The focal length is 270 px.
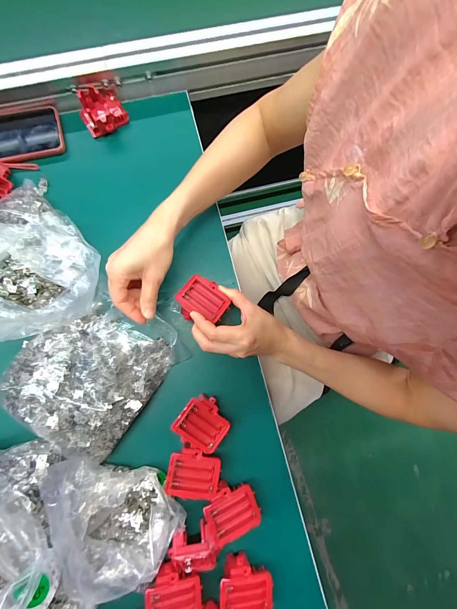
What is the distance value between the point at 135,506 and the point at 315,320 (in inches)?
14.55

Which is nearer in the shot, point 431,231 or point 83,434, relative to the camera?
point 431,231

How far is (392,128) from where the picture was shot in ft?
0.709

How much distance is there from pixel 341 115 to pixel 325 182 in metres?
0.059

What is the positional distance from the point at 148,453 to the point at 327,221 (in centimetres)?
38.4

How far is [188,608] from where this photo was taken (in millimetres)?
334

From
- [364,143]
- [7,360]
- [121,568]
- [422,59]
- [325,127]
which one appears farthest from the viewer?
[7,360]

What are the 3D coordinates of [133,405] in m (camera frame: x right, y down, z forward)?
(-0.127, 0.135, 0.361)

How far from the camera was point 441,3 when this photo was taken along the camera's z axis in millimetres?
175

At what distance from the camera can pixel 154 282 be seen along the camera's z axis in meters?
0.329

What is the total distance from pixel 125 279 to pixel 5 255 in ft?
0.626

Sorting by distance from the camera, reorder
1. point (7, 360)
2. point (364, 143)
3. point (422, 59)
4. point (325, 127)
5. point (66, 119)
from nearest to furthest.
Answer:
point (422, 59)
point (364, 143)
point (325, 127)
point (7, 360)
point (66, 119)

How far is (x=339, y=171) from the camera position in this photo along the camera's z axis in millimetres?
272

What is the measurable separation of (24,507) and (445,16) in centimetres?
55.3

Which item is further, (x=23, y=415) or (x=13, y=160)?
(x=13, y=160)

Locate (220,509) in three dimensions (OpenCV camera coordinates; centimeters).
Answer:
(-1.0, 25.9, 34.4)

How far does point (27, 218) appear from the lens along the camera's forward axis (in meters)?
0.365

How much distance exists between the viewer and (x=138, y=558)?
33.0cm

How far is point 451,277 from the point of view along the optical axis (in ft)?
0.669

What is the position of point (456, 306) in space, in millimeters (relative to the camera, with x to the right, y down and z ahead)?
(176, 1, 214)

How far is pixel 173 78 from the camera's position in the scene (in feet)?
1.436

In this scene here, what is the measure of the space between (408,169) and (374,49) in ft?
0.341

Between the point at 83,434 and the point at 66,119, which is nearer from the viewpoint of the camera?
the point at 83,434
